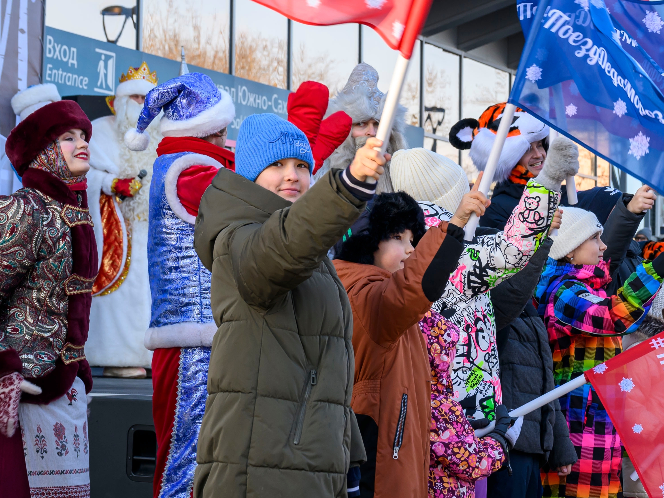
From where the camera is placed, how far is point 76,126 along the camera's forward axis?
608 centimetres

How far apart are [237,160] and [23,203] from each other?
1.87 meters

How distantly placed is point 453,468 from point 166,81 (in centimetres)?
455

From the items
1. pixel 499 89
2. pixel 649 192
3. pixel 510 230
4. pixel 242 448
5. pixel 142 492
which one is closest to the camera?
pixel 242 448

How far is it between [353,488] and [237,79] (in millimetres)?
12195

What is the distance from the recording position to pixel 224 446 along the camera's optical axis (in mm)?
4017

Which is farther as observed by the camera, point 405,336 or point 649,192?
point 649,192

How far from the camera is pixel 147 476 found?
348 inches

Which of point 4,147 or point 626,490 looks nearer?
point 626,490

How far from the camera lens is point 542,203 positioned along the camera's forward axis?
15.8 feet

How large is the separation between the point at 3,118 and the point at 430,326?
7526 millimetres

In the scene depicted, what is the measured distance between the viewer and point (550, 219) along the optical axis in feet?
15.9

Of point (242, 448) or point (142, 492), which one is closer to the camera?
point (242, 448)

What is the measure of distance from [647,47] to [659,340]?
1339 millimetres

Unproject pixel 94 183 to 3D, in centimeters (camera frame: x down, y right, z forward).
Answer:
(-62, -223, 1370)

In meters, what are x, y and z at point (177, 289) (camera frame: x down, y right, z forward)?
(0.18, -0.69, 6.46)

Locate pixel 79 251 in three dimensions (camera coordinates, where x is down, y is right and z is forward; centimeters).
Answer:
(1, -105, 606)

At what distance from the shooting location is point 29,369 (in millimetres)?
5803

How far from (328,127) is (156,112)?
108 cm

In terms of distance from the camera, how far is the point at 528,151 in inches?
240

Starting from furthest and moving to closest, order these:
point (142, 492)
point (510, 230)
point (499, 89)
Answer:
point (499, 89) → point (142, 492) → point (510, 230)

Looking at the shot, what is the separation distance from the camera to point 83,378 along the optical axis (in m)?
6.13

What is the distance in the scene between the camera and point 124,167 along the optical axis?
46.5 feet
